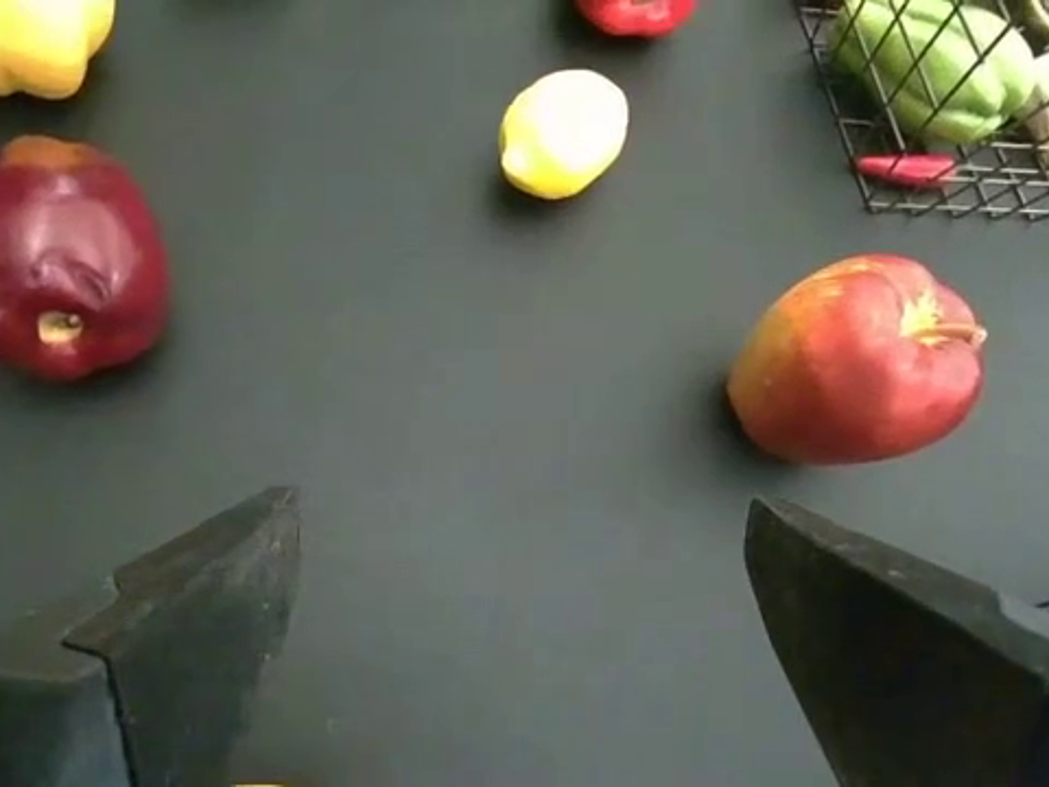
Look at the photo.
Determine whether the yellow lemon at (x=567, y=116) is narrower than 0.09 metres. Return a boolean.
true
How far is the yellow lemon at (x=567, y=116) to the ribbed green vegetable at (x=991, y=97), in metres? Just the number.
0.223
Say which is more distant from the camera: the red pepper at (x=923, y=171) or the yellow lemon at (x=567, y=116).
red pepper
